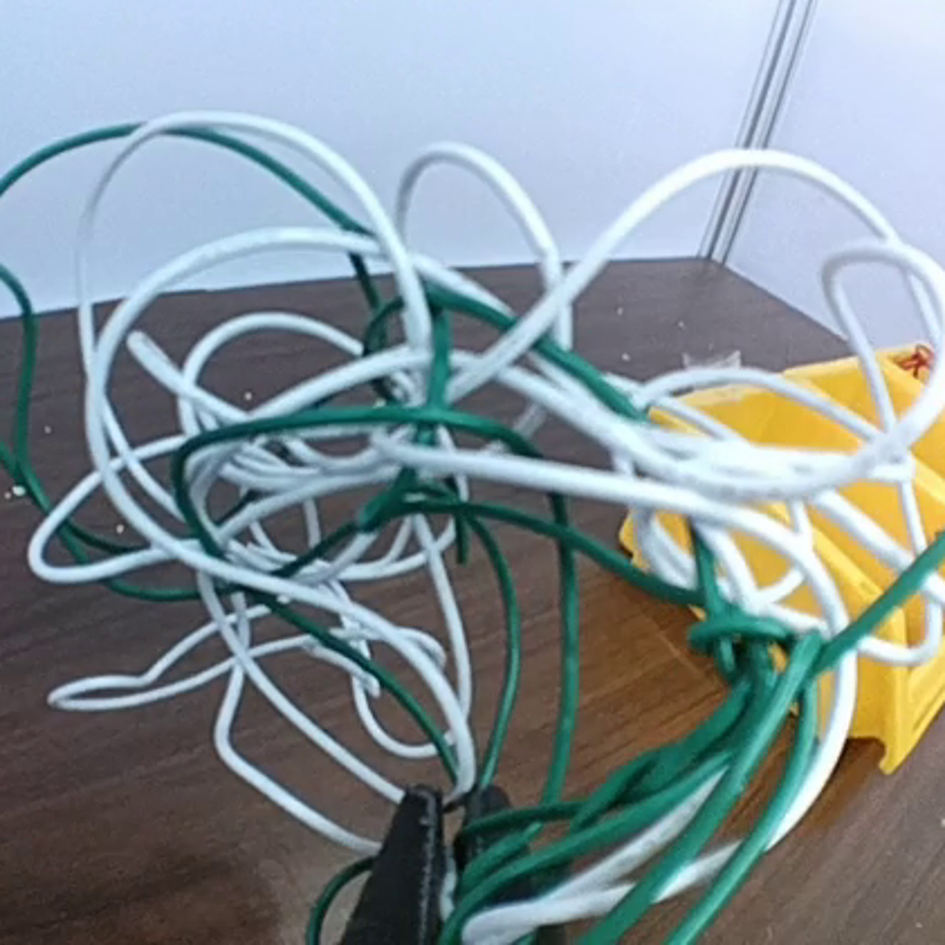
<question>How far is the fingertip position from the yellow tray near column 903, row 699? Round it. Don't use digits.</question>
<answer>Nine inches</answer>
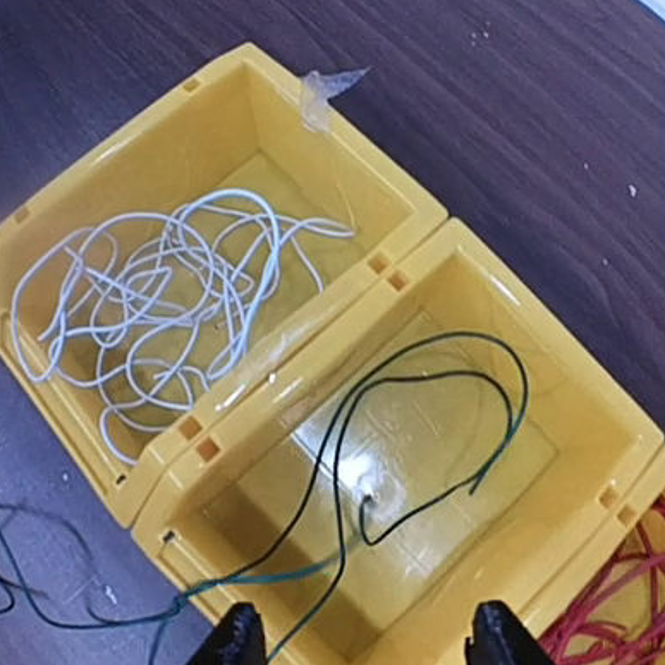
<question>How far is the fingertip position from the yellow tray near column 225, row 128? Round it. Don't use digits.</question>
<answer>Nine inches</answer>
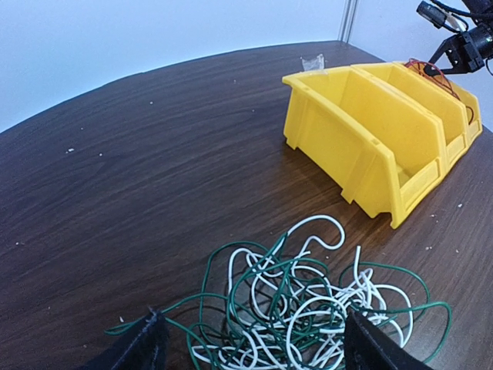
<question>How far is the fingertip position from the yellow tray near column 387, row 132? Round it. Don't use digits.</question>
<answer>Eleven inches</answer>
